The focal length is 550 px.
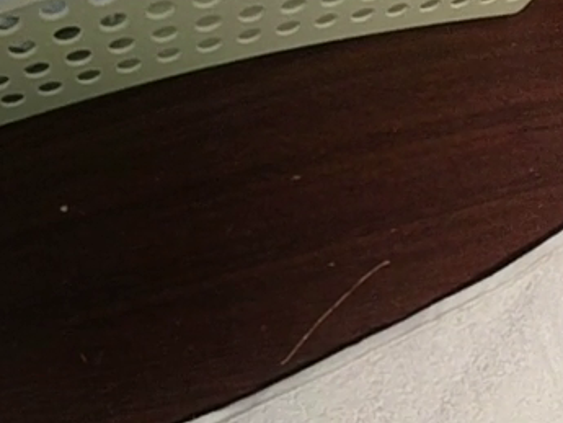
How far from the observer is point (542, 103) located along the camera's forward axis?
0.227 m

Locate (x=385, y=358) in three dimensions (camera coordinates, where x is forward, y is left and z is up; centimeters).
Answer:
(19.4, -3.9, -5.3)

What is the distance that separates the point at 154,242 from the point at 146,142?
0.039 metres

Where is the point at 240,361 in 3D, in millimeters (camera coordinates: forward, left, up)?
(189, 14, -53)

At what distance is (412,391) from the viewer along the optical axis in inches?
7.55

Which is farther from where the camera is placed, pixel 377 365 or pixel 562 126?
pixel 562 126

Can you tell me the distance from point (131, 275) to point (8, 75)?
3.24 inches

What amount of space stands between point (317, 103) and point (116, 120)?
0.258ft

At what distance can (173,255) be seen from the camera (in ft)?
0.639

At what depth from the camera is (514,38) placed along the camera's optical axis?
9.20 inches

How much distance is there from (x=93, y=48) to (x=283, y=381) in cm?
13.1

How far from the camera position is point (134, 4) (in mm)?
150

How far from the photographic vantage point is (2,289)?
0.185m

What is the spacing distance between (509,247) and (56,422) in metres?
0.187

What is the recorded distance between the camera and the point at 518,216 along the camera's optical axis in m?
0.213

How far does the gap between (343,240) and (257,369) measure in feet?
0.186

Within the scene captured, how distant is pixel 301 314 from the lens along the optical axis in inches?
7.67

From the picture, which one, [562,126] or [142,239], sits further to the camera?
[562,126]

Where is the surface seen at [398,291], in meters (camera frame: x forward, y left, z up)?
(0.200, -0.044, -0.029)

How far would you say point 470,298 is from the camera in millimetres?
202
